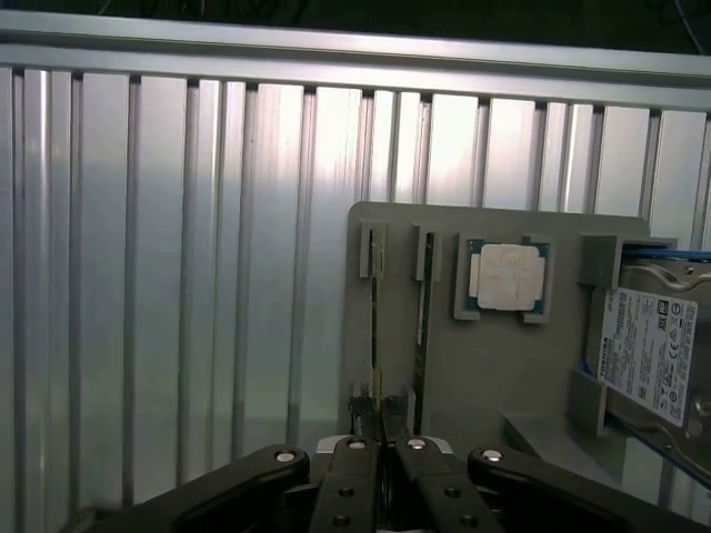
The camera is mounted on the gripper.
Question: How far into the scene is pixel column 26, row 104, counting from the camera? [cm]
Answer: 30.1

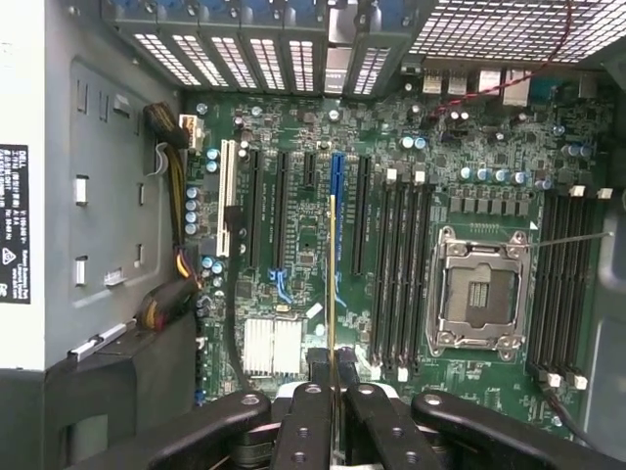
Question: How far into the scene is pixel column 40, row 268, counting from the camera? [cm]
Answer: 15.6

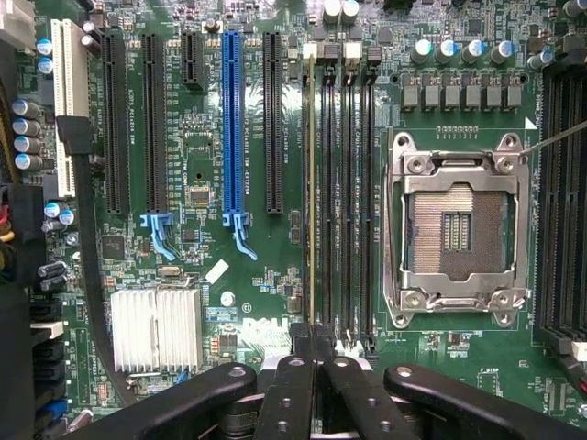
Question: How far into the scene is pixel column 194, row 299, counting from the camera? [cm]
Answer: 18.7

